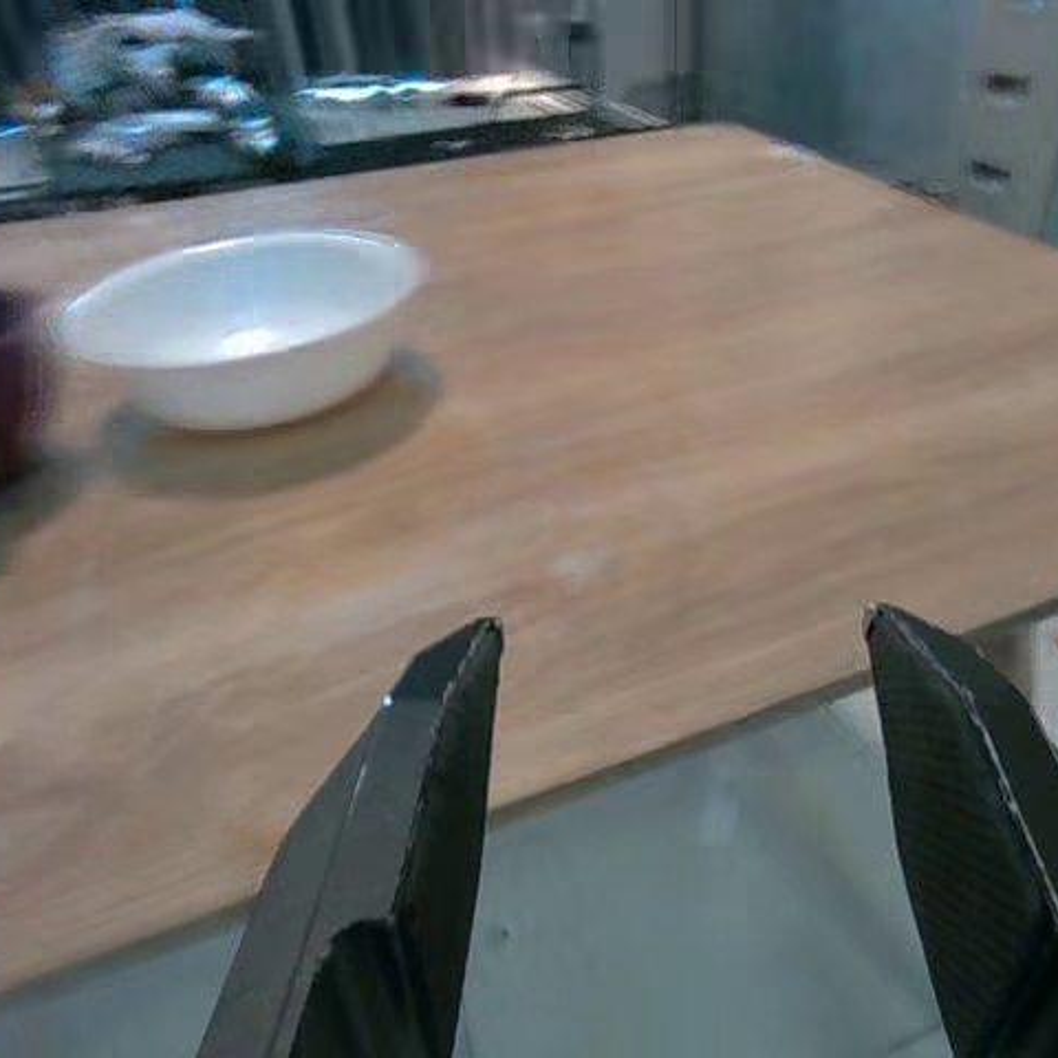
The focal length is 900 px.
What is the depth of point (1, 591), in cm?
29.9
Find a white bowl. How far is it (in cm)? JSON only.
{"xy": [261, 329], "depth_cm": 43.1}
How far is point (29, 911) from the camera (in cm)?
20.6
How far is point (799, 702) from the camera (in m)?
0.252
